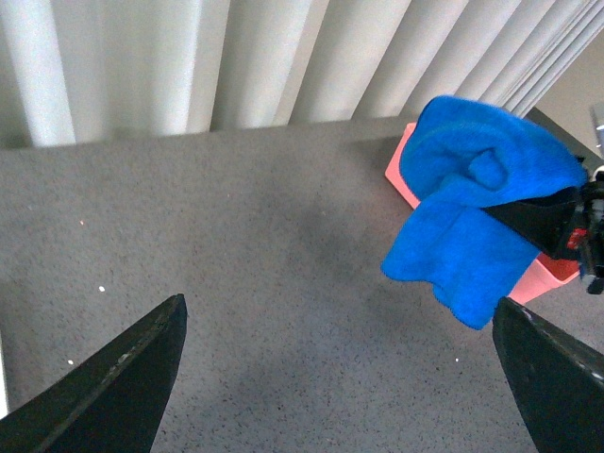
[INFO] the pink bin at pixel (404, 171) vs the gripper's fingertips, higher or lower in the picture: higher
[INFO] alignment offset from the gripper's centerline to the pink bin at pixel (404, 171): 7.5 centimetres to the right, then 4.2 centimetres down
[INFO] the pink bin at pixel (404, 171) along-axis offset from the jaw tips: 21.5 centimetres
